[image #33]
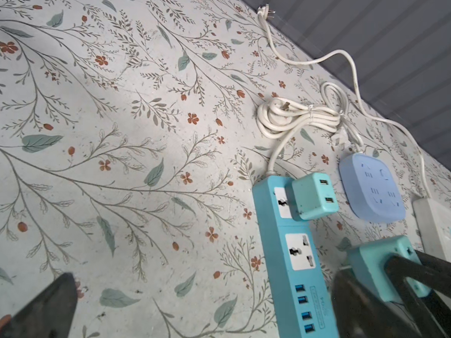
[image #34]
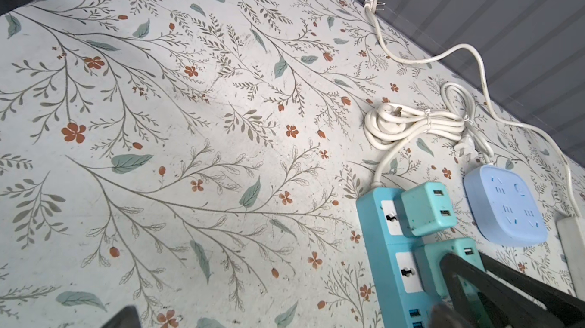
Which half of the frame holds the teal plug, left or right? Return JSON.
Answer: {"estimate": "right"}
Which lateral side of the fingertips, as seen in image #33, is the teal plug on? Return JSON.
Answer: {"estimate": "right"}
